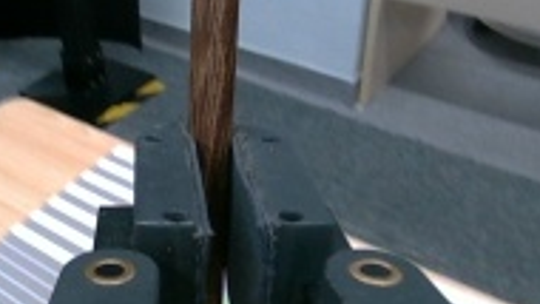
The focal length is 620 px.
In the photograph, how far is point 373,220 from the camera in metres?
1.376

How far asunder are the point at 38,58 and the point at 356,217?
43.02 inches

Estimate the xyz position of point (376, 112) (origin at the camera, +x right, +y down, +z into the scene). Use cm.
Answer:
(26.9, -10.5, 168.9)

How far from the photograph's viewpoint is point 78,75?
169.8cm

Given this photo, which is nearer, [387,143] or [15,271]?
[15,271]

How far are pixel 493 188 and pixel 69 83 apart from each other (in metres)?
1.122

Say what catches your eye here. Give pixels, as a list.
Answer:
- dark brown stick (214, 55)

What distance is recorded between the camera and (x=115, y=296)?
6.3cm

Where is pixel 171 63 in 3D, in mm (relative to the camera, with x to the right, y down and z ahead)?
(-300, -269, 1859)

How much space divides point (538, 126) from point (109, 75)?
1.143 m

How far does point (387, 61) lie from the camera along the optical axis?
1.752 metres

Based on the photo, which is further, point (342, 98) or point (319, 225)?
point (342, 98)

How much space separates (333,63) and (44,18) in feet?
2.914

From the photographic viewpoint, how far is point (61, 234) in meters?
0.519

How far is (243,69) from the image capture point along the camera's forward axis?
1847 mm

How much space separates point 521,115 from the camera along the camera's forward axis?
1.695m

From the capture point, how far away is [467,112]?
1.697m

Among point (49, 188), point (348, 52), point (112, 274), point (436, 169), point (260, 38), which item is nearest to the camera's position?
point (112, 274)
